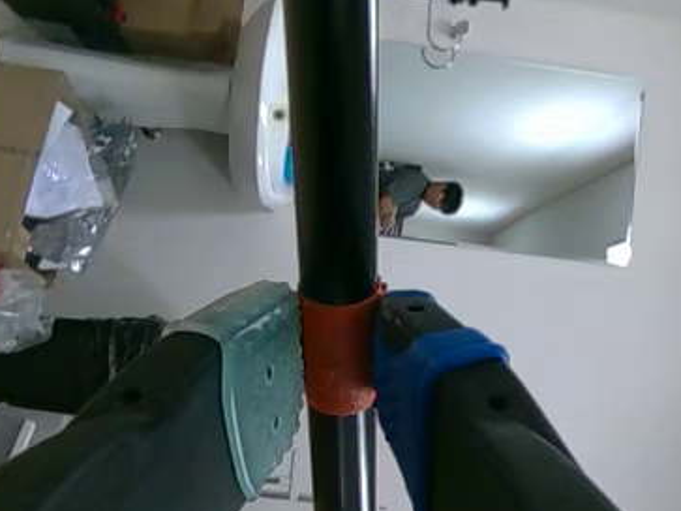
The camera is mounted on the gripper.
> Estimate the distance that separates the spot at (205,72) and the spot at (610,356). Measure in metres.
Approximately 1.45 m.
> Estimate the distance from the camera to the spot at (205,72). Measure in metres.
The spot at (205,72) sits about 2.04 m away.
> Judging from the image, how far is the spot at (426,38) from the spot at (111,171) in metres?
Looks like 1.02 m.
> Estimate the distance that separates the spot at (111,173) and the spot at (520,303). Measure in metres.
About 1.23 m apart.
> Find out if the spot at (426,38) is farther than 1 m from the camera
Return a boolean.
True
